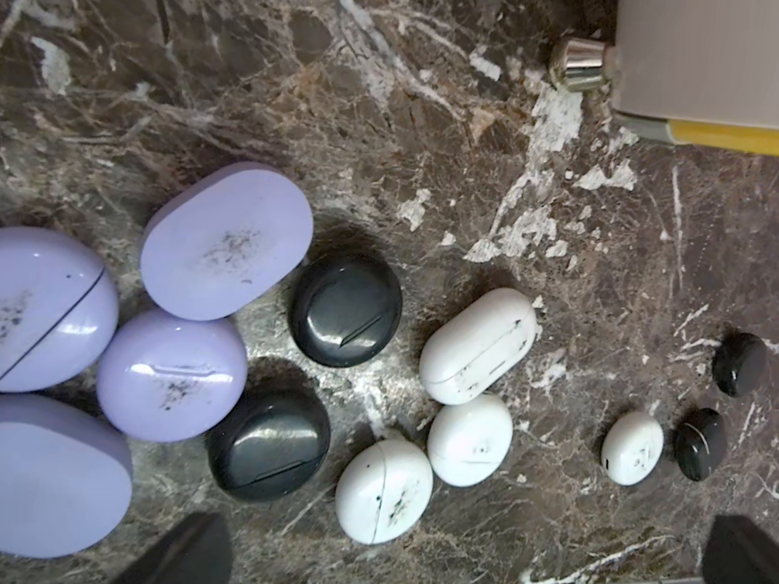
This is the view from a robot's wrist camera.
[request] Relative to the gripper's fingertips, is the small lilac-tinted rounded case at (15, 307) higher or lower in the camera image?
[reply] higher
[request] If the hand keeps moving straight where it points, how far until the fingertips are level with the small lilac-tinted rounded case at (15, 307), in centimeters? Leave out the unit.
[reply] 7.0
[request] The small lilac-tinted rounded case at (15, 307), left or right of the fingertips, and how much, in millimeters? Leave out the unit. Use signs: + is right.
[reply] -135
